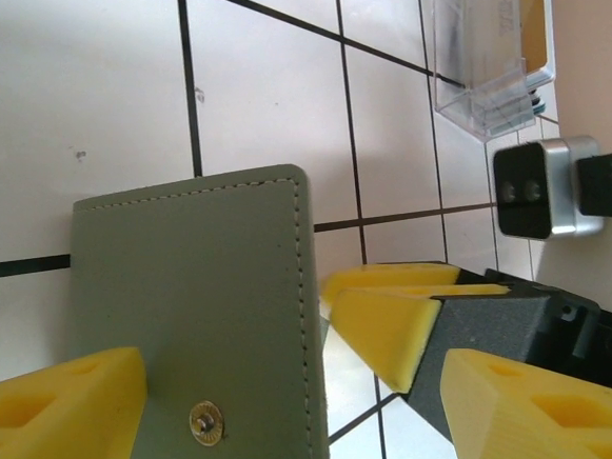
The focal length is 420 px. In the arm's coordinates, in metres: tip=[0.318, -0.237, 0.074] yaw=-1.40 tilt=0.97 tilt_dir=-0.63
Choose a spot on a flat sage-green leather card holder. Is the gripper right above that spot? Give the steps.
Flat sage-green leather card holder: at (200, 298)
Spot straight below the gripper: (152, 339)
Gap right in the image ≈ -0.022 m, after correcting for the viewing angle (in raw pixels, the point is right of the landing spot)
Gap up in the image ≈ 0.016 m
Image right, in the arm's axes = (cos(yaw), sin(yaw)) = (cos(-1.40), sin(-1.40)) = (0.170, -0.985)
Image up, in the arm's axes = (-sin(yaw), cos(yaw)) = (0.985, 0.170)
Move = gap right × image right + gap up × image up = -0.022 × (0.170, -0.985) + 0.016 × (0.985, 0.170) = (0.012, 0.024) m
Goal = tip + move = (0.318, -0.237) + (0.012, 0.024) = (0.330, -0.213) m
Length of the move = √(0.012² + 0.024²) = 0.027 m
Lined up (within 0.02 m)? 0.027 ≥ 0.02, so no
